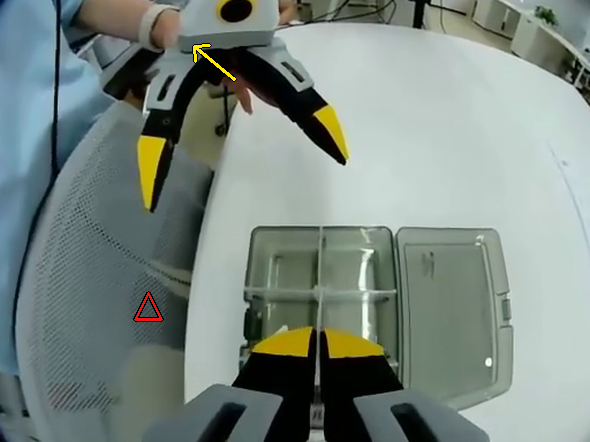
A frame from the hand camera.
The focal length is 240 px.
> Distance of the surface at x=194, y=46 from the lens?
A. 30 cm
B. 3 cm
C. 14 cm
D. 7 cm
C
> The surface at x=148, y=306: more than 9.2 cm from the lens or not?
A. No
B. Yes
B
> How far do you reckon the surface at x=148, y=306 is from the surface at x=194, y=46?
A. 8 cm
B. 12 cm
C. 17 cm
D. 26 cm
D
